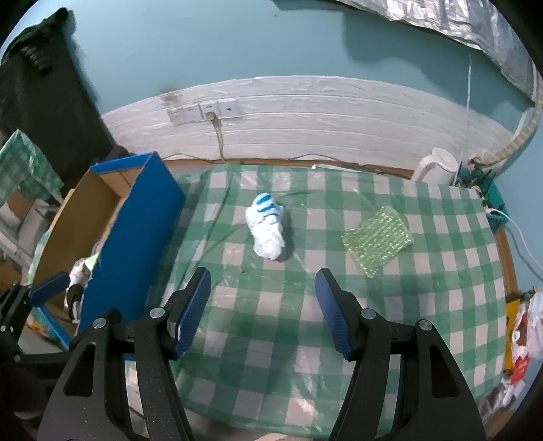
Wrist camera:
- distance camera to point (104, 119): 32.7 in
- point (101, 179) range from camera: 14.3 in
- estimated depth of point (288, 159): 35.3 in
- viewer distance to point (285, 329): 9.3 in
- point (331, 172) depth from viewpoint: 13.4 in
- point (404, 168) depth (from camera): 29.9 in
